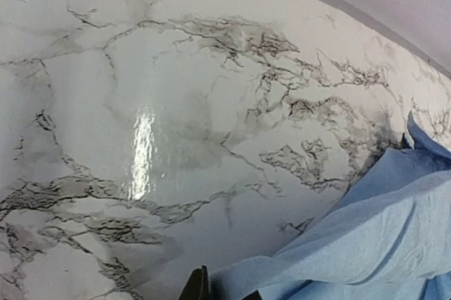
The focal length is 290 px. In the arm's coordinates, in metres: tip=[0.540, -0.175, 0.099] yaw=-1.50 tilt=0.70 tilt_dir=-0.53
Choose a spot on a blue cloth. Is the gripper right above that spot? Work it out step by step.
Blue cloth: at (385, 264)
Going straight down, the gripper lands at: (161, 233)
Gap right in the picture ≈ 0.152 m
Gap up in the picture ≈ -0.038 m
Picture right, in the arm's axes = (cos(yaw), sin(yaw)) = (cos(-1.50), sin(-1.50)) = (0.071, -0.997)
Picture up, in the arm's axes = (-sin(yaw), cos(yaw)) = (0.997, 0.071)
Move = gap right × picture right + gap up × picture up = 0.152 × (0.071, -0.997) + (-0.038) × (0.997, 0.071) = (-0.027, -0.154) m
Target = tip + move = (0.540, -0.175) + (-0.027, -0.154) = (0.513, -0.329) m
Length of the move = √((-0.027)² + (-0.154)²) = 0.156 m
Lined up (within 0.02 m)? 0.156 ≥ 0.02, so no
